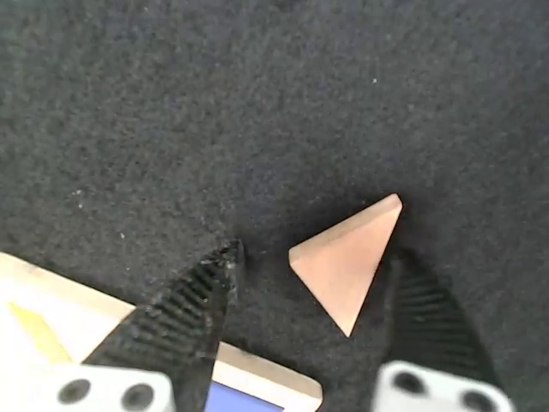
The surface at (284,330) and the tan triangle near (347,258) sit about 0.04 m from each other.
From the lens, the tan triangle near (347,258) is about 0.11 m away.
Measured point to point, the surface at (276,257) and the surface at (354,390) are 0.07 m apart.
